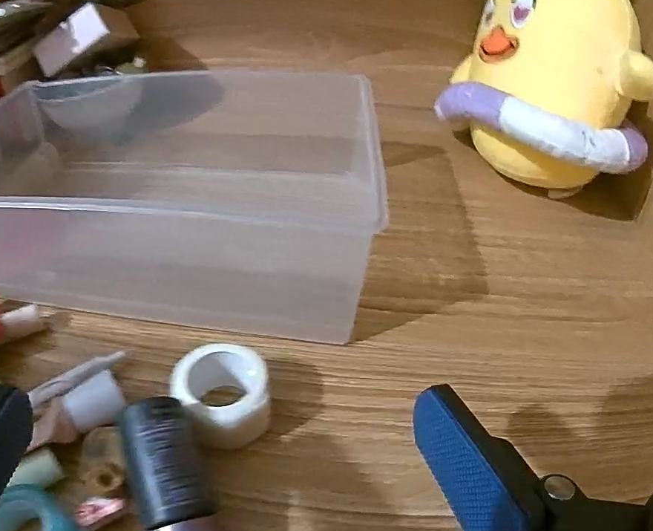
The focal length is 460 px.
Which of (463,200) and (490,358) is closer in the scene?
(490,358)

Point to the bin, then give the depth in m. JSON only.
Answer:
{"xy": [155, 244], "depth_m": 0.177}

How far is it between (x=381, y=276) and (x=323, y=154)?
0.111 m

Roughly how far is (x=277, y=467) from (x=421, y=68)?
36.2cm

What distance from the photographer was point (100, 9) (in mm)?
304

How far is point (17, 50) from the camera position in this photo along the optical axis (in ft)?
0.962

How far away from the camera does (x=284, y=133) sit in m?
0.308

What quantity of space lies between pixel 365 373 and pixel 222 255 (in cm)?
8.3

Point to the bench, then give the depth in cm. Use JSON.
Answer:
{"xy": [488, 304], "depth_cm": 23.9}

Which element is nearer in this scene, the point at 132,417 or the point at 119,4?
the point at 132,417

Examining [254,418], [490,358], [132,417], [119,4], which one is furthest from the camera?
[119,4]

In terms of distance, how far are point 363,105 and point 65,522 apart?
9.47 inches

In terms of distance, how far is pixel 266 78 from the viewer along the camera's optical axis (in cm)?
28.0

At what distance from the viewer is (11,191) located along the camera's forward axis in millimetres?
267

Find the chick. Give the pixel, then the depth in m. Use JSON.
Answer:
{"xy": [556, 66], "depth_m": 0.243}

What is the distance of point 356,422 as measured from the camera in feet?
0.605

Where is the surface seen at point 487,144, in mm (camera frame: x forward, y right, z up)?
(304, 117, 83)

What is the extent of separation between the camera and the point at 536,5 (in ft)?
0.792

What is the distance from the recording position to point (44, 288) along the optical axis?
205 millimetres

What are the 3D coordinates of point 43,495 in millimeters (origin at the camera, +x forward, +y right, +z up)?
(125, -95, -84)
